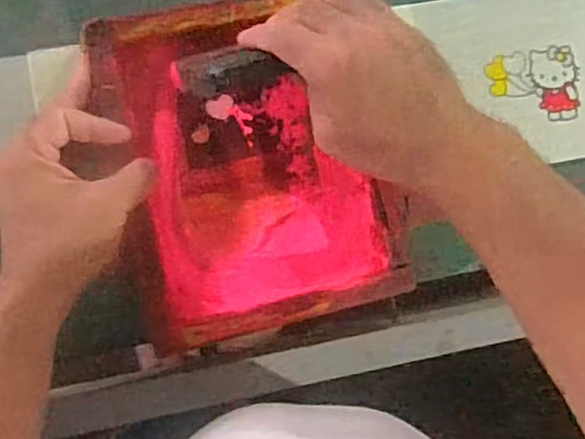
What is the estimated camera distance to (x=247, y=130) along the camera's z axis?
0.54m

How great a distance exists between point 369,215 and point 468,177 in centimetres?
15.7

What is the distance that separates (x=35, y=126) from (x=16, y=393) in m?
0.17

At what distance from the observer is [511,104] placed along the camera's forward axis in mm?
594

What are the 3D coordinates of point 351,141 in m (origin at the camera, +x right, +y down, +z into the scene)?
(0.034, -0.047, 0.407)

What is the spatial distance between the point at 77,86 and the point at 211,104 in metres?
0.11

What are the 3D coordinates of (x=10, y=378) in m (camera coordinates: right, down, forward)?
(-0.169, 0.095, 0.395)

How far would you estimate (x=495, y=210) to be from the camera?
15.11 inches

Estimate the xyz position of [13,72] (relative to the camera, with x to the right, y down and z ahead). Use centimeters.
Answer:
(-21.3, -11.2, 49.5)

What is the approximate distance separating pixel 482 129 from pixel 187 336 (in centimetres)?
24.6

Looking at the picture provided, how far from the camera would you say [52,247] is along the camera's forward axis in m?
0.40

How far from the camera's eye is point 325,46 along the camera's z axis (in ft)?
1.30

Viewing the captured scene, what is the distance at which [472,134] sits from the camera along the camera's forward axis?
0.40 meters

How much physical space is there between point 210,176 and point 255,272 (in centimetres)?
8.4

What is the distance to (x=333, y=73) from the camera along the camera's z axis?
397 millimetres

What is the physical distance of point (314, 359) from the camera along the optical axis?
1.871 feet

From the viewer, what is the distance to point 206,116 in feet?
1.73
